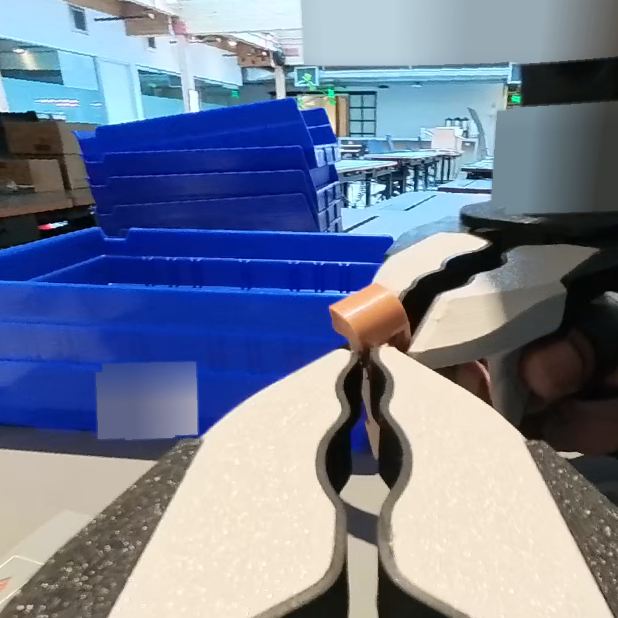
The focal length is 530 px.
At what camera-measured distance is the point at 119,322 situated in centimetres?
32.3

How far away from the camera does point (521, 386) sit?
0.17m

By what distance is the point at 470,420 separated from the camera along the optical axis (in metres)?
0.10

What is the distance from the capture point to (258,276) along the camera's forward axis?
50.7 centimetres

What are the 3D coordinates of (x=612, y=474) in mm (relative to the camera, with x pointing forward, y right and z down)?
(291, 183, 100)

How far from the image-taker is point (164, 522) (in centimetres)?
7.7

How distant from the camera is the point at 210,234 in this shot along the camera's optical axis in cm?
50.9

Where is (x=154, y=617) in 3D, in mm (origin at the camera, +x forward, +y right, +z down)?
(62, -19, 38)

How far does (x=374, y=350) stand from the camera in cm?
12.1

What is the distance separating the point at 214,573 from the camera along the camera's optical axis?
67 millimetres

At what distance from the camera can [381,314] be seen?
0.14 metres
